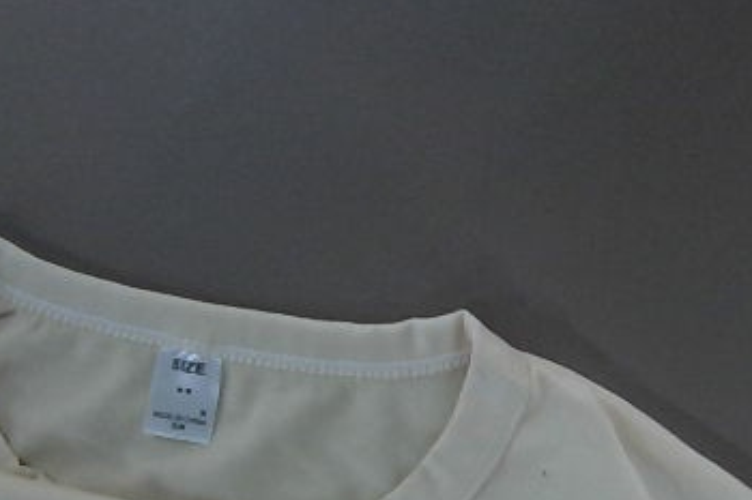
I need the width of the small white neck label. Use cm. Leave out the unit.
2.0
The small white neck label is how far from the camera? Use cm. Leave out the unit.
29.6
